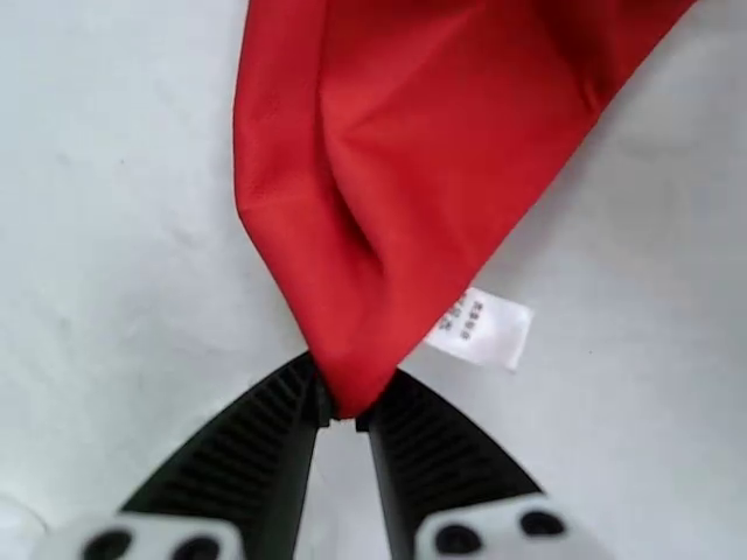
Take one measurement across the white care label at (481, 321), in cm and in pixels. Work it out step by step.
Physical size ≈ 2.1 cm
Opposite edges: (467, 362), (491, 294)
Apparent size = √((491 - 467)² + (362 - 294)²) = 72 px
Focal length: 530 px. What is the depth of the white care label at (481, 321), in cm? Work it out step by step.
Depth = focal length × physical size / apparent size = 530 × 2.1 / 72 = 15.5 cm
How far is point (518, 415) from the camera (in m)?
0.153
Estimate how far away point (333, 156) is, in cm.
13.9
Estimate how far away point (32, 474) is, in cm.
20.6
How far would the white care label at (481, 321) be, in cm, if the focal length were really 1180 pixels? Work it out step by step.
Depth = focal length × physical size / apparent size = 1180 × 2.1 / 72 = 34.4 cm
